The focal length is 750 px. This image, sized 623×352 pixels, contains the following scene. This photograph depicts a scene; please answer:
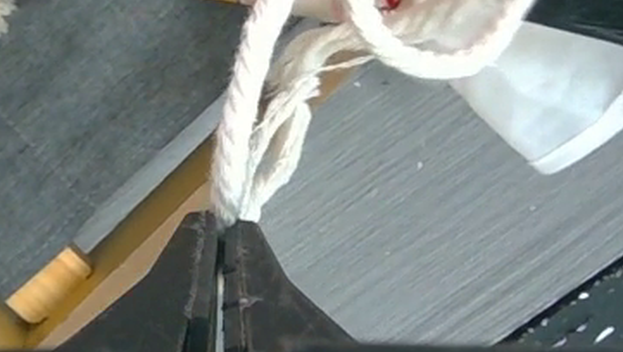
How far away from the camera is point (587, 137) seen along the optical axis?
10.29 inches

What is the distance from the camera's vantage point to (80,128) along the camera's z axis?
28.2 centimetres

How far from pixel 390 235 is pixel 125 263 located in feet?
0.577

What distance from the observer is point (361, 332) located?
1.370 feet

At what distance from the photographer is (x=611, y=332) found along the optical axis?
0.459 metres

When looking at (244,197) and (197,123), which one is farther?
(197,123)

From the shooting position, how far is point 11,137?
0.891 ft

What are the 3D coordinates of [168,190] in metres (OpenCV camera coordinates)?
(-0.057, 0.006, 0.292)

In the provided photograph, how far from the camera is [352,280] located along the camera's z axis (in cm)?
40.9

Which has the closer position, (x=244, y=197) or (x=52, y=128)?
(x=244, y=197)

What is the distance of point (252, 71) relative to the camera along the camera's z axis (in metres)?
0.138

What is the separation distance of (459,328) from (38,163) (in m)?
0.259

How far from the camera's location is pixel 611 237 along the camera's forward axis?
446mm

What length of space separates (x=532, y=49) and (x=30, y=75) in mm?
180

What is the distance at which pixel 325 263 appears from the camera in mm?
402

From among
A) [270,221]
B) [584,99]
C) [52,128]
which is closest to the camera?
[584,99]

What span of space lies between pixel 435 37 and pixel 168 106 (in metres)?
0.134

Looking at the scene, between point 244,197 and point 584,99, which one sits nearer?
point 244,197

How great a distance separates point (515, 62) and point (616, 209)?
21.6cm

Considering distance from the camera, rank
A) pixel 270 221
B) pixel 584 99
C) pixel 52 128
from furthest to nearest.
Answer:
pixel 270 221 → pixel 52 128 → pixel 584 99

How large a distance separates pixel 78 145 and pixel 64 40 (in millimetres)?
41

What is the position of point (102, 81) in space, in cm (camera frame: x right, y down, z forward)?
(-8.1, -3.7, 28.1)

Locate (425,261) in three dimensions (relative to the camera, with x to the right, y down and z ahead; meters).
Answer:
(0.060, 0.046, 0.418)
